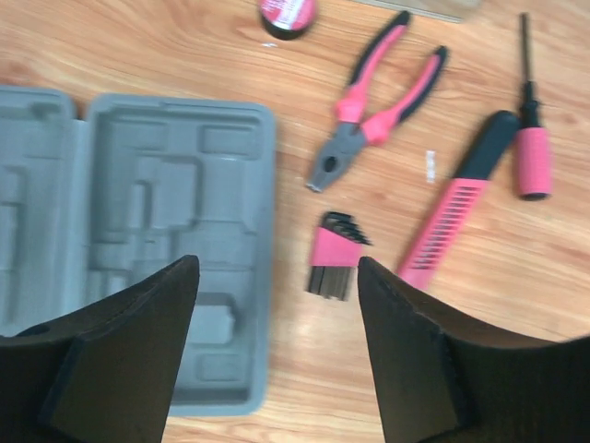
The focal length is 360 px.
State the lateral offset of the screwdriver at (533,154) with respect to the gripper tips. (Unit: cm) The left/right gap between the gripper fingers and the screwdriver at (533,154) measures 19.1 cm right.
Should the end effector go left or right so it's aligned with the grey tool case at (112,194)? In this image, the grey tool case at (112,194) sits on the gripper's left.
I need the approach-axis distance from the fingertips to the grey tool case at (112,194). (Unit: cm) Along where the gripper points, the separation between its tips and the grey tool case at (112,194) is 8.3 cm.
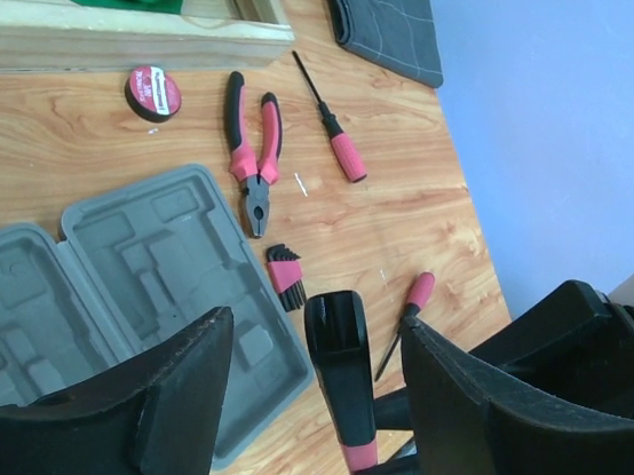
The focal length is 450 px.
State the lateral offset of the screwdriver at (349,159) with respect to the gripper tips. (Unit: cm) The left/right gap between the gripper fingers and the screwdriver at (349,159) measures 2.9 cm right.
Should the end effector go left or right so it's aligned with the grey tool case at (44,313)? In this image, the grey tool case at (44,313) sits on the gripper's left.
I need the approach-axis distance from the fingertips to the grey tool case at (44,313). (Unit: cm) Along where the gripper points, the separation between its tips and the grey tool case at (44,313) is 6.4 cm.
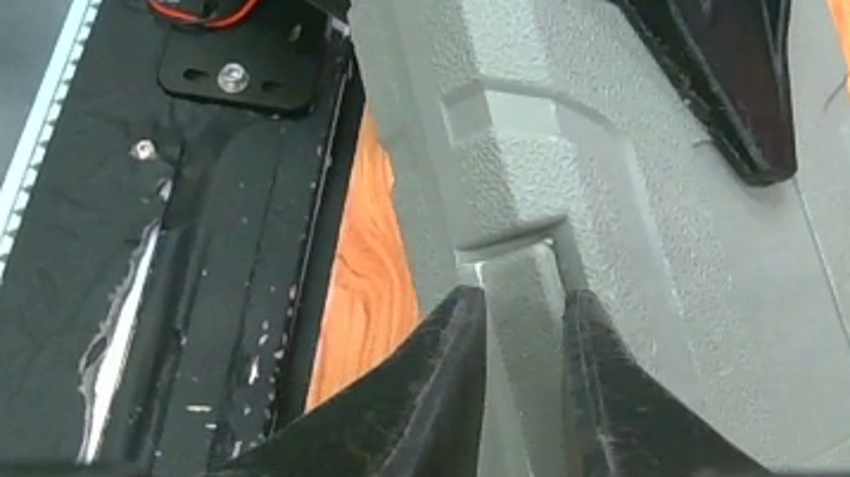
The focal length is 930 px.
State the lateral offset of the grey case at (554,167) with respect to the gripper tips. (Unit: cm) The left/right gap between the gripper fingers and the grey case at (554,167) measures 0.5 cm right.
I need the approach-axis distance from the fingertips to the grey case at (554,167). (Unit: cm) Along where the gripper points, the separation between its tips and the grey case at (554,167) is 2.0 cm.
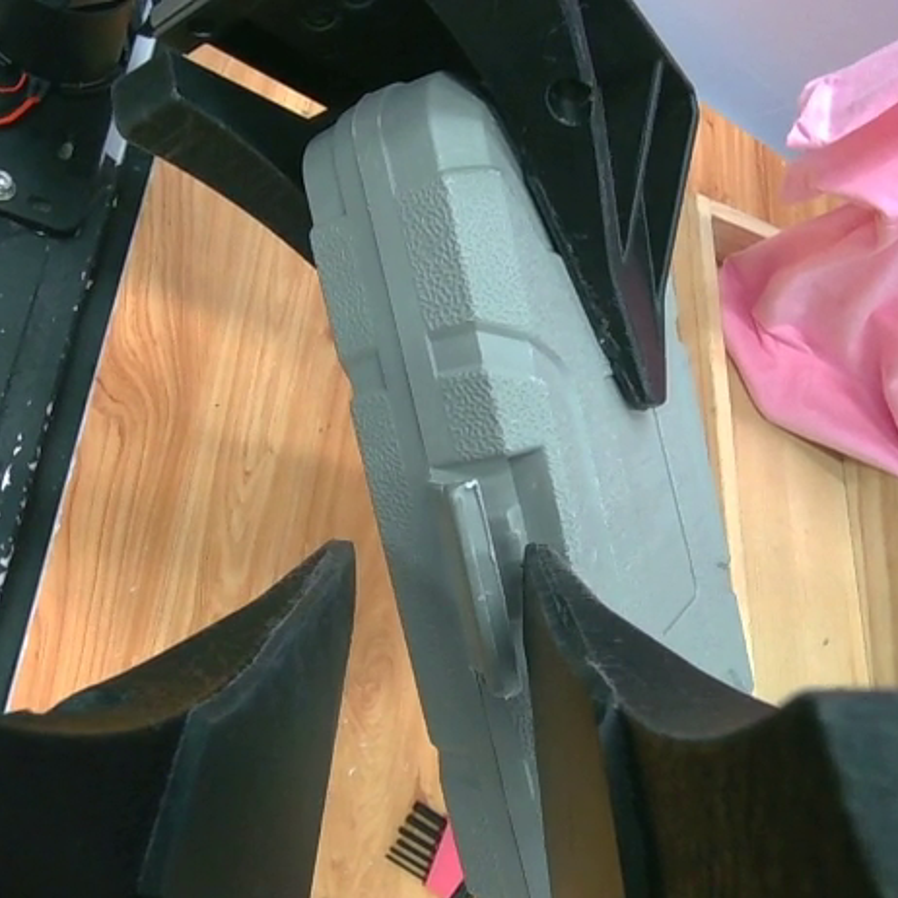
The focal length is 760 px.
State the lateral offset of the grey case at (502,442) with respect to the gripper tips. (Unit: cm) The left/right gap between the gripper fingers and the grey case at (502,442) measures 1.3 cm right.
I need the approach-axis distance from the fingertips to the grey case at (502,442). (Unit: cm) Along where the gripper points, the separation between its tips and the grey case at (502,442) is 1.5 cm.
